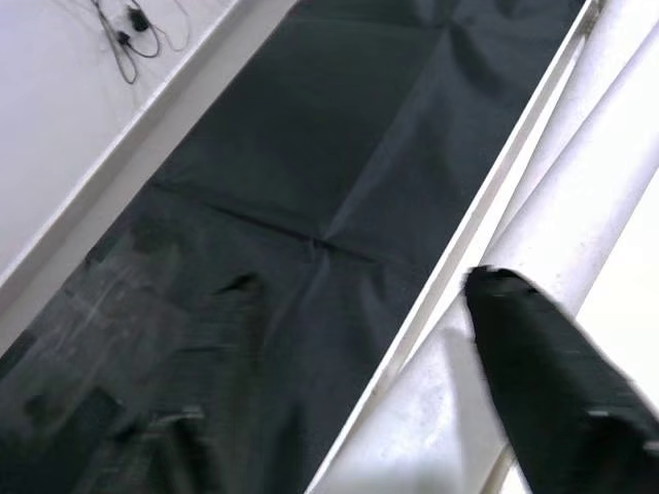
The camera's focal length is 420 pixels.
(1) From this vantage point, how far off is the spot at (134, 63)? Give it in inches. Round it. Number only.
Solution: 55
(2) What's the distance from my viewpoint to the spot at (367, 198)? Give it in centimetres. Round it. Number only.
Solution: 24
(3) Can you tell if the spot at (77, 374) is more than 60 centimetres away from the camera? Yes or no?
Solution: no
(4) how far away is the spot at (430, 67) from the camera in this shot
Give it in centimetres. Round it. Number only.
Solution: 29
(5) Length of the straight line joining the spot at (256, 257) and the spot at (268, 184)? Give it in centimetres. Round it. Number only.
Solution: 5
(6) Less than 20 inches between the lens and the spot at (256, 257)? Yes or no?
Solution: yes
